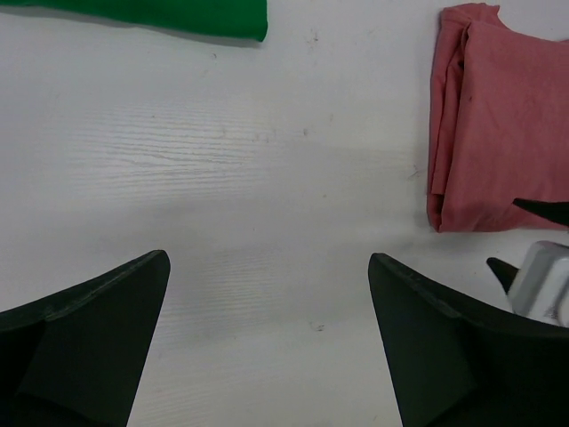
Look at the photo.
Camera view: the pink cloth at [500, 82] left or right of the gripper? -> Right
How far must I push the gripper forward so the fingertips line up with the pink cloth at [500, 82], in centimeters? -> 24.4 cm
